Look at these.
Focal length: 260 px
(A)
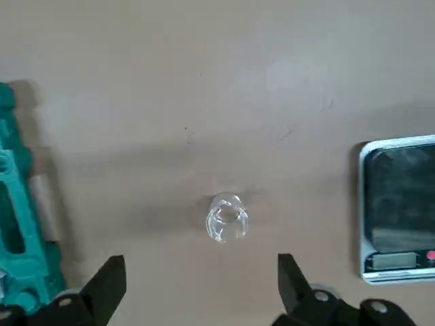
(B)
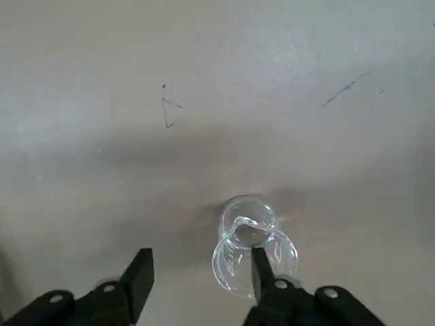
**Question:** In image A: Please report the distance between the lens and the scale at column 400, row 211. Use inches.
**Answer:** Roughly 13.3 inches.

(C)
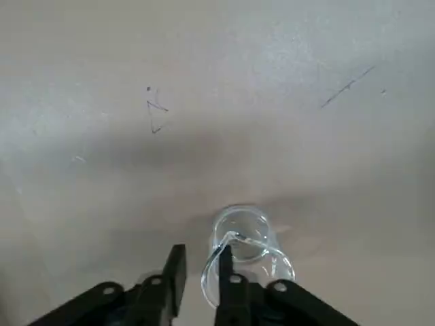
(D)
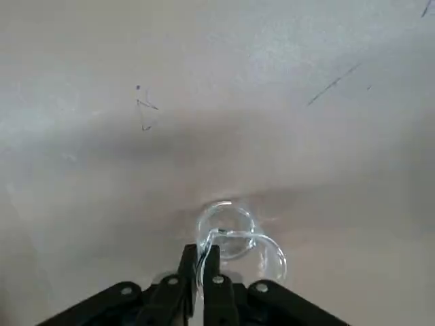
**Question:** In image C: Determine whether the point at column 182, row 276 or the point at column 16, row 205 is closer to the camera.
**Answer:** The point at column 182, row 276 is in front.

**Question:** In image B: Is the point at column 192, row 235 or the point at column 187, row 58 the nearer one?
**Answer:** the point at column 187, row 58

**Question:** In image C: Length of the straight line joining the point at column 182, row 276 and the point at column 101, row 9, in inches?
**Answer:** Around 6.7 inches.

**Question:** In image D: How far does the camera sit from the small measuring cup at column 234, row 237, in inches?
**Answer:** 8.0 inches.

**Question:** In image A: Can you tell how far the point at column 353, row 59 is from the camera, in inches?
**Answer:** Maybe 12.8 inches.

